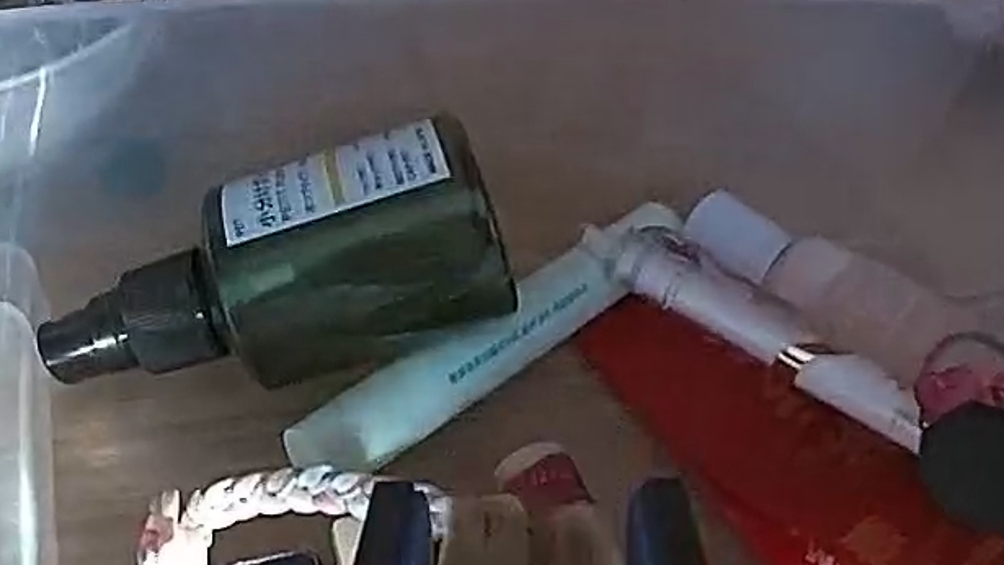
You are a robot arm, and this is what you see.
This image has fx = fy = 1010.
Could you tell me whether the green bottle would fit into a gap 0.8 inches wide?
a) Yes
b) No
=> b
